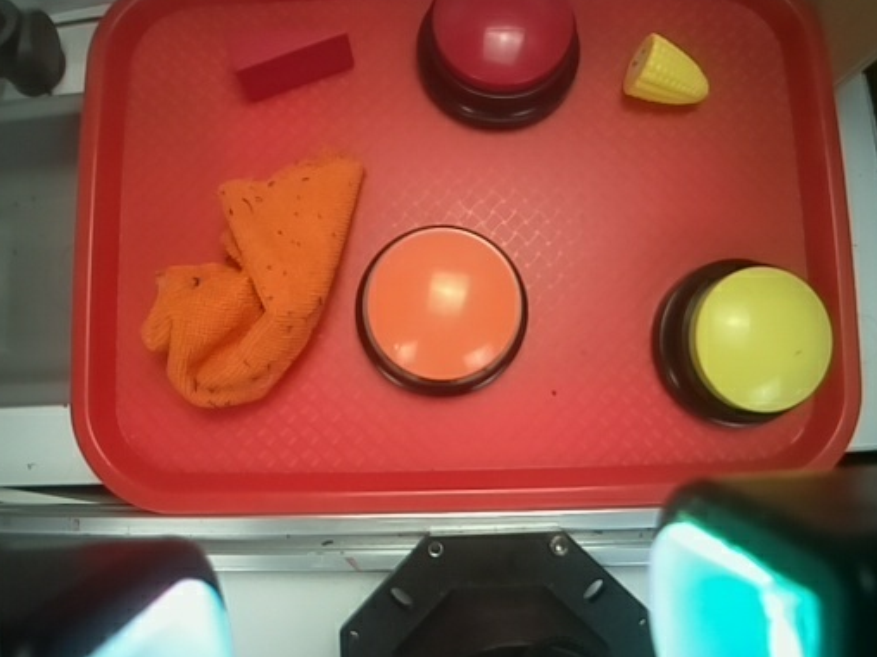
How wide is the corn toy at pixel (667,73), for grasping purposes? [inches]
1.2 inches
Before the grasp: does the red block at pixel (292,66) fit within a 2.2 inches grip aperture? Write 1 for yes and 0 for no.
1
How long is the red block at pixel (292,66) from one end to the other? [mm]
59 millimeters
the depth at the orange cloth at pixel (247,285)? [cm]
27.9 centimeters
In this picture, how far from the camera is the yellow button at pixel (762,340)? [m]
0.262 meters
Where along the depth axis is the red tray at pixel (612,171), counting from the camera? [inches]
12.1 inches
